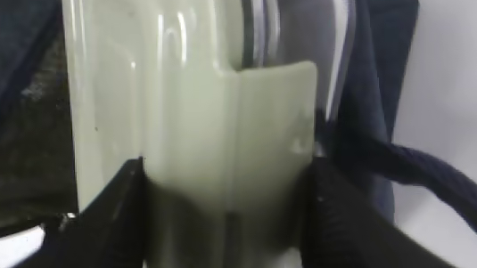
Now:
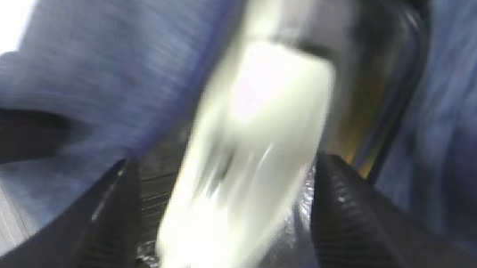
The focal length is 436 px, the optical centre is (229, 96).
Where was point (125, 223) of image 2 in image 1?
on the gripper
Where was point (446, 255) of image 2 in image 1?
on the gripper
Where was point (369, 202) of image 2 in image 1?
on the gripper
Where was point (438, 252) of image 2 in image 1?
on the gripper
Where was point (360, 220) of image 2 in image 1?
on the gripper
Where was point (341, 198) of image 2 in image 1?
on the gripper
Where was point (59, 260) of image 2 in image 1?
on the gripper
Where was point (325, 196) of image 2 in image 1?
on the gripper
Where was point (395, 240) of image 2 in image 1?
on the gripper
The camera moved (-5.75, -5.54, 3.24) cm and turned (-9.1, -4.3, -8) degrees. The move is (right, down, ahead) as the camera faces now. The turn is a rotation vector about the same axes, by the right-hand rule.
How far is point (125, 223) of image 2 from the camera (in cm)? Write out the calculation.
Same point in image 1: it moves with the camera, so can't triangulate
Depth: about 10.3 cm
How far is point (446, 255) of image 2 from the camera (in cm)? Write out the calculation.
Same point in image 1: it moves with the camera, so can't triangulate
Depth: about 7.4 cm
